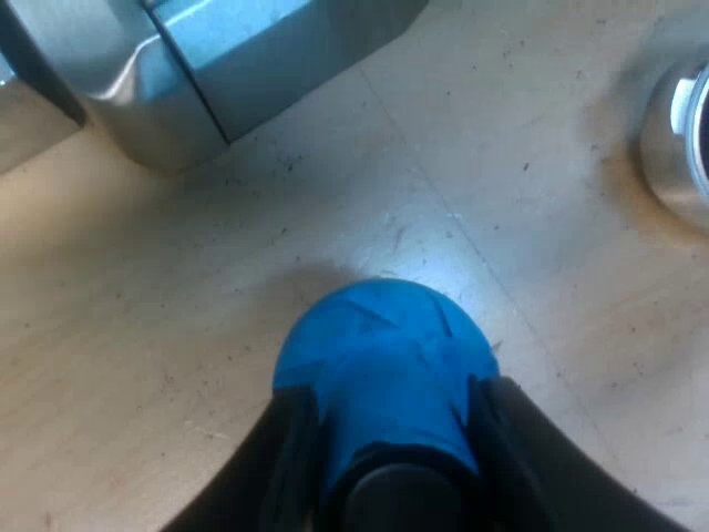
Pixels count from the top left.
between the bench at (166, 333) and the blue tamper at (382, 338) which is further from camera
The bench lies farther out.

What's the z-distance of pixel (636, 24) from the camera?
I'd estimate 20.7 centimeters.

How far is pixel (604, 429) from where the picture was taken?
I'd say 20.9 centimeters.

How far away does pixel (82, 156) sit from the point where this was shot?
Pixel (82, 156) sits about 18.5 centimeters away.

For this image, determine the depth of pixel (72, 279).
Roughly 18.5 centimeters from the viewpoint.

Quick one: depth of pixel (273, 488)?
That's 8.3 centimeters.

